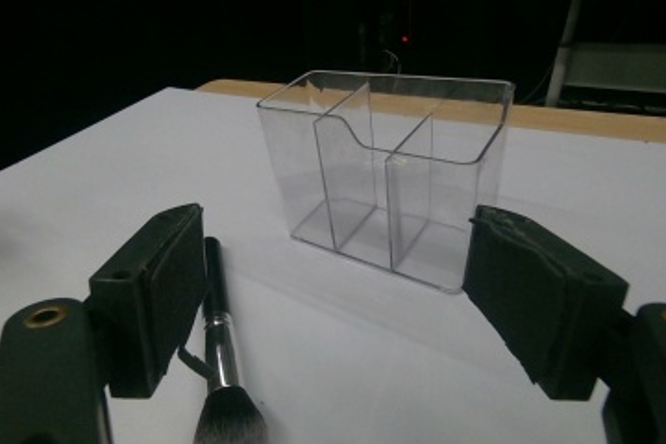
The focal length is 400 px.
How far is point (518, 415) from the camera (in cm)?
17.2
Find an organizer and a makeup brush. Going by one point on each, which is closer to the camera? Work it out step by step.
Organizer: at (404, 171), depth ~ 19.5 cm
Makeup brush: at (232, 424), depth ~ 16.3 cm
Depths: 16.3 < 19.5
Closer: makeup brush
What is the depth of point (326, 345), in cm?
21.6
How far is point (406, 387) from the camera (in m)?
0.190
